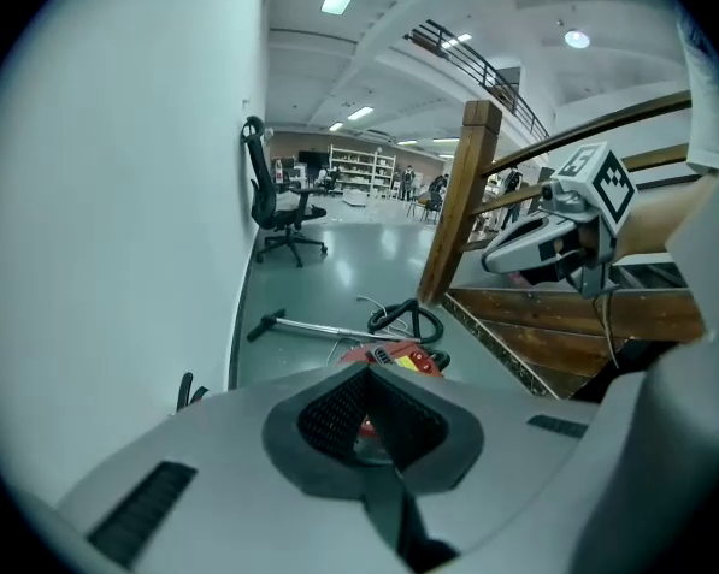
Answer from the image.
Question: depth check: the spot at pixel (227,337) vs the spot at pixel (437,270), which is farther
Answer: spot at pixel (437,270)

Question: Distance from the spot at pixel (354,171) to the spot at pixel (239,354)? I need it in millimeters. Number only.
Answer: 5951

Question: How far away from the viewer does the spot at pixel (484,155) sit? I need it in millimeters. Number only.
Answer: 672

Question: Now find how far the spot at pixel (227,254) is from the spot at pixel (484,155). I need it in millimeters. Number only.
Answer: 1431

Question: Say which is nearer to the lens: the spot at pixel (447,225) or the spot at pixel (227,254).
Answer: spot at pixel (227,254)

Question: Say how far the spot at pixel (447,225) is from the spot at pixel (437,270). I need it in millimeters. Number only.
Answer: 285

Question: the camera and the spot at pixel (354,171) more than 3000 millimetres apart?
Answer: Yes

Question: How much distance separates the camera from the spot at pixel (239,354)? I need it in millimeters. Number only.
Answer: 766

